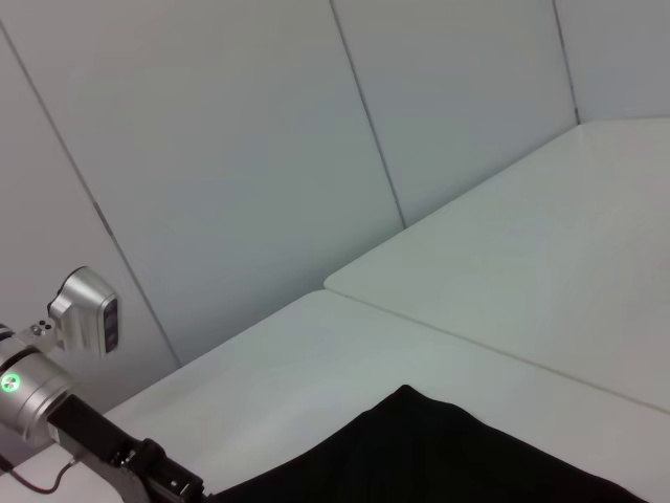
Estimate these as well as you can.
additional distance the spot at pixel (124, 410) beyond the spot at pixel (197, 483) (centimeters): 29
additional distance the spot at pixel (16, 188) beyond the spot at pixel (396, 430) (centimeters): 20
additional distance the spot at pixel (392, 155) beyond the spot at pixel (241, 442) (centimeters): 33
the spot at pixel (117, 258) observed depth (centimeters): 80
